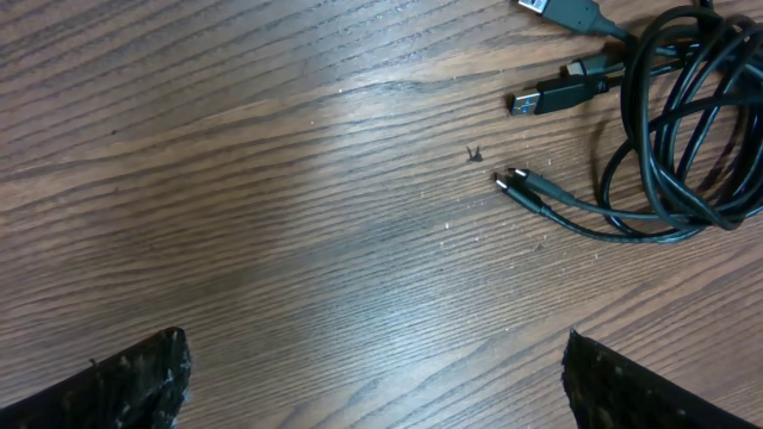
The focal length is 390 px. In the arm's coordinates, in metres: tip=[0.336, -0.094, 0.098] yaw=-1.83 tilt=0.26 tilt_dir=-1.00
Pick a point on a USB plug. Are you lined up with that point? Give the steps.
USB plug: at (543, 98)
Spot straight below the gripper: (344, 226)
Offset right in the picture ≈ 0.094 m
Offset up in the picture ≈ 0.063 m
Picture right, in the arm's axes = (cos(yaw), sin(yaw)) = (cos(-1.83), sin(-1.83)) = (-0.256, -0.967)
Picture up, in the arm's axes = (-sin(yaw), cos(yaw)) = (0.967, -0.256)
Move = offset right · picture right + offset up · picture up = 0.094 · (-0.256, -0.967) + 0.063 · (0.967, -0.256) = (0.037, -0.107) m
New position = tip + move = (0.336, -0.094) + (0.037, -0.107) = (0.373, -0.201) m
Length of the move = √(0.037² + (-0.107)²) = 0.113 m
Lined up (within 0.02 m)? 0.113 ≥ 0.02, so no
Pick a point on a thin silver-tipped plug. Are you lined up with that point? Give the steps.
Thin silver-tipped plug: at (520, 192)
Spot straight below the gripper: (344, 226)
Offset right in the picture ≈ 0.089 m
Offset up in the picture ≈ 0.018 m
Picture right, in the arm's axes = (cos(yaw), sin(yaw)) = (cos(-1.83), sin(-1.83)) = (-0.256, -0.967)
Picture up, in the arm's axes = (-sin(yaw), cos(yaw)) = (0.967, -0.256)
Move = offset right · picture right + offset up · picture up = 0.089 · (-0.256, -0.967) + 0.018 · (0.967, -0.256) = (-0.005, -0.091) m
New position = tip + move = (0.336, -0.094) + (-0.005, -0.091) = (0.331, -0.185) m
Length of the move = √((-0.005)² + (-0.091)²) = 0.091 m
Lined up (within 0.02 m)? 0.091 ≥ 0.02, so no
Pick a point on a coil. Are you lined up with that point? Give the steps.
Coil: at (668, 132)
Spot straight below the gripper: (344, 226)
Offset right in the picture ≈ 0.159 m
Offset up in the picture ≈ 0.048 m
Picture right, in the arm's axes = (cos(yaw), sin(yaw)) = (cos(-1.83), sin(-1.83)) = (-0.256, -0.967)
Picture up, in the arm's axes = (-sin(yaw), cos(yaw)) = (0.967, -0.256)
Move = offset right · picture right + offset up · picture up = 0.159 · (-0.256, -0.967) + 0.048 · (0.967, -0.256) = (0.006, -0.166) m
New position = tip + move = (0.336, -0.094) + (0.006, -0.166) = (0.342, -0.260) m
Length of the move = √(0.006² + (-0.166)²) = 0.166 m
Lined up (within 0.02 m)? 0.166 ≥ 0.02, so no
